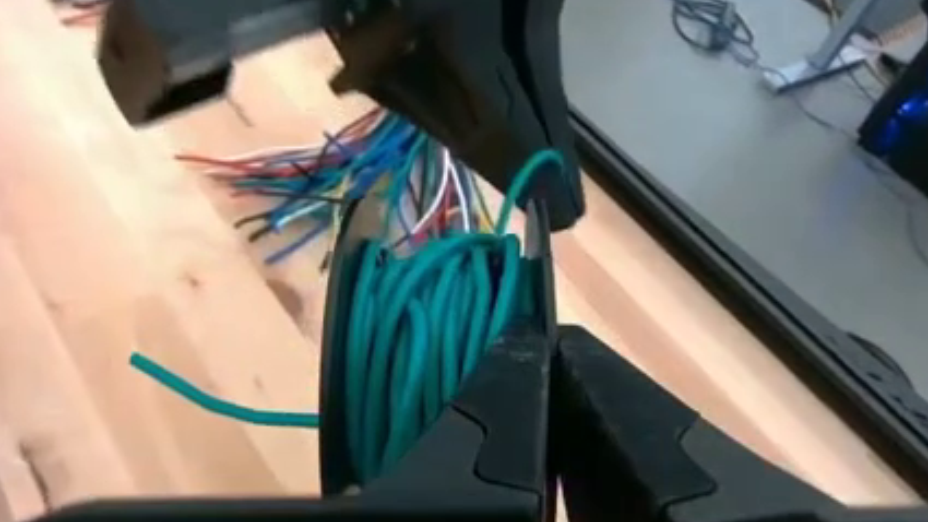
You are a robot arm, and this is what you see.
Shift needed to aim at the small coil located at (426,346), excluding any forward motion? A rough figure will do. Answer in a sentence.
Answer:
Translate 0.02m left and 0.00m up.
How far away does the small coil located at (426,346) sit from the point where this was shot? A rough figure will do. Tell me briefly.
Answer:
Roughly 0.11m from the viewpoint.
